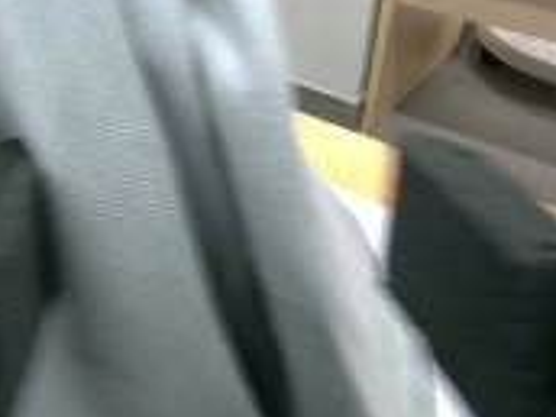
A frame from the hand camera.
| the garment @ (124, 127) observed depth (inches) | 3.4 |
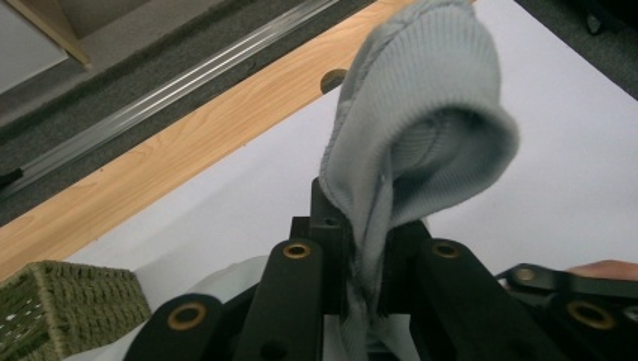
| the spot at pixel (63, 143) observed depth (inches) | 45.5 |
